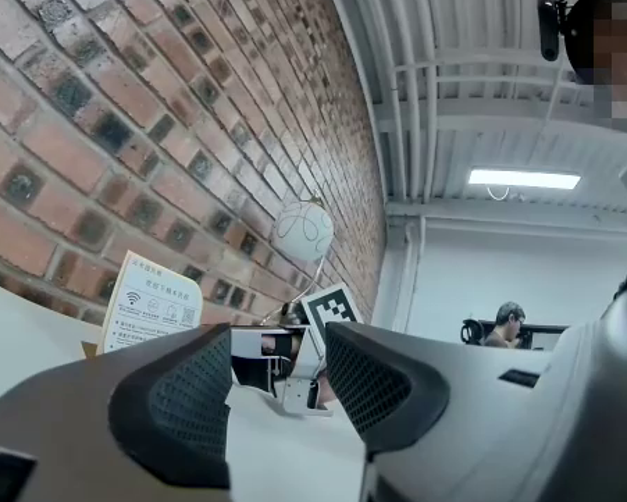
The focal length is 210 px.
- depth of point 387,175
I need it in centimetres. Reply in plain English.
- I'd estimate 259.0cm.
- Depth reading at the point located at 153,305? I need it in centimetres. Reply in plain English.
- Roughly 17.9cm.
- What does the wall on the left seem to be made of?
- It seems to be made of brick.
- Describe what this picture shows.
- A wrist or gripper camera looks past two dark gripper fingers at a white surface beside a wall, with a printed card, a black-and-white marker and a person in the background.
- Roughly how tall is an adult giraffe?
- About 5 metres
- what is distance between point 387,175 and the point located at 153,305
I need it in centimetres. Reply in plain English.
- It comes to 285.5cm.
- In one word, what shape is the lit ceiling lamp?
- Rectangular
